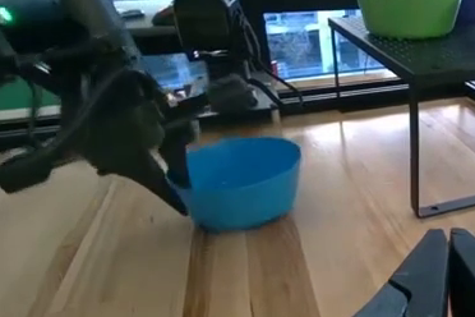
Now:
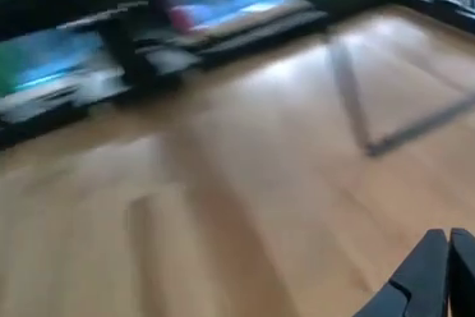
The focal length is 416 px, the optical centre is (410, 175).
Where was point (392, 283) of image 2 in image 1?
on the gripper
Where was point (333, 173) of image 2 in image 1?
[381, 224]
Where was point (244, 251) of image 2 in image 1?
[287, 272]
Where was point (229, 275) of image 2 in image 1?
[269, 289]
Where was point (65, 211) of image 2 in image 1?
[142, 202]
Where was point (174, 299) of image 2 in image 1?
[216, 298]
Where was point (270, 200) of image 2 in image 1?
[319, 234]
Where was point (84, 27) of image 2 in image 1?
[205, 59]
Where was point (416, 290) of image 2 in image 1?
on the gripper
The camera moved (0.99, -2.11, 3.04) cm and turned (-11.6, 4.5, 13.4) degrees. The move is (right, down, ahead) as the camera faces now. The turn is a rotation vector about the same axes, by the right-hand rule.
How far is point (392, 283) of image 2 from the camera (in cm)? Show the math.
Same point in image 1: it moves with the camera, so can't triangulate
Estimated depth: about 7.3 cm
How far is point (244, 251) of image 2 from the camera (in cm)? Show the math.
Same point in image 1: (287, 272)
Lens distortion: small
Without the rotation = (287, 272) rotated by (11.6, -4.5, -13.4) degrees = (272, 217)
Parallax in y = 217 - 251 = -34 px
Pixels from centre = 217 - 175 = 42 px
Depth = (focal length * move down - pixels from centre * move ahead) / parallax = (416 * (-2.11) - 42 * 3.04) / (-34) = (-877.76 - 127.68) / (-34) = -1005.44 / (-34) = 29.6 cm
